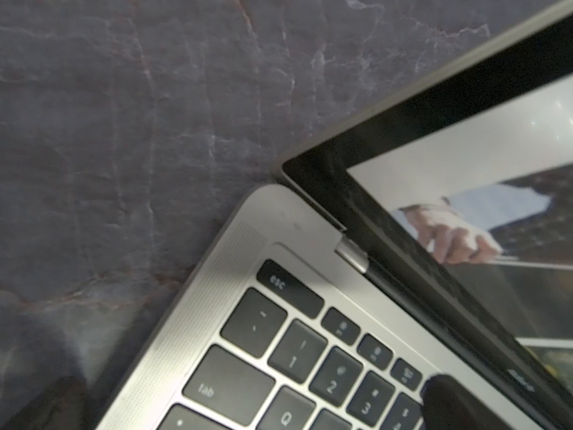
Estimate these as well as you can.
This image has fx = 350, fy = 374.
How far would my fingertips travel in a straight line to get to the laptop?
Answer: 3.4 inches
